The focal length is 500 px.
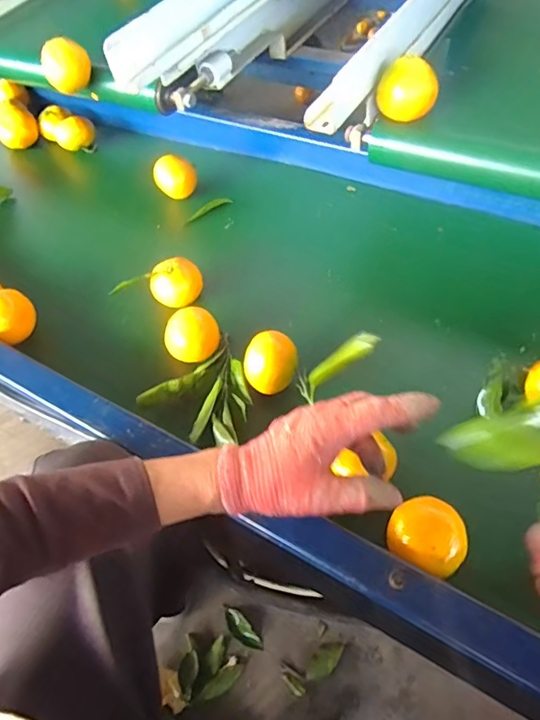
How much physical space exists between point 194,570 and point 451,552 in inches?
20.40

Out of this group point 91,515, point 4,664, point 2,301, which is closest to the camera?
point 91,515

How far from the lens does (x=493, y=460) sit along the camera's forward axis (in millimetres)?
318

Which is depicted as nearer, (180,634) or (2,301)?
(2,301)

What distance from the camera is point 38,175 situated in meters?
0.870

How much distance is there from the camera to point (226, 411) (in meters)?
0.532

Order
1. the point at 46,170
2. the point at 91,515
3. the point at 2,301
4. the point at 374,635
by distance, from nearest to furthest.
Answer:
the point at 91,515, the point at 2,301, the point at 374,635, the point at 46,170

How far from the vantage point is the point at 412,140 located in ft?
1.808

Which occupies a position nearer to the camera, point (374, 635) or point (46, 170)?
point (374, 635)

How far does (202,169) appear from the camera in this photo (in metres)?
0.783

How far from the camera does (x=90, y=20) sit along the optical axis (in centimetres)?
96.9

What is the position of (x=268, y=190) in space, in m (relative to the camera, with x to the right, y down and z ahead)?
(-0.002, -0.258, 0.756)

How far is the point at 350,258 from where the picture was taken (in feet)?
2.192

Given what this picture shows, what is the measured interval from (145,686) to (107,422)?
0.232 meters

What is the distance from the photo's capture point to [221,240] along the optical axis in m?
0.709

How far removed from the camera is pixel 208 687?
0.728 meters

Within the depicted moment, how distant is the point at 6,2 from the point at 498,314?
93.0 cm

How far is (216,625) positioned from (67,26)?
1.113 meters

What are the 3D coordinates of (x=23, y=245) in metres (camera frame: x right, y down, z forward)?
(-0.390, -0.182, 0.784)

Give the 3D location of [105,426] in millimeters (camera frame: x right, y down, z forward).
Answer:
(-165, 66, 497)

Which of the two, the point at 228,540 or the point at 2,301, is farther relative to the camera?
the point at 228,540

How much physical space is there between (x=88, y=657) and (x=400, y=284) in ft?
1.667

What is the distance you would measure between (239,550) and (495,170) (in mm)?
666
